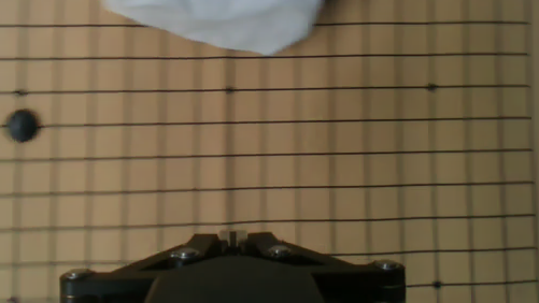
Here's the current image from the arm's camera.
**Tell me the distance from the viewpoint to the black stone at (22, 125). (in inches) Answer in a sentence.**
Looking through the camera, the black stone at (22, 125) is about 13.0 inches away.

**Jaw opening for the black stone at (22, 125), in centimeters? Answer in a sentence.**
To grasp the black stone at (22, 125), the gripper must open about 2.1 centimeters.

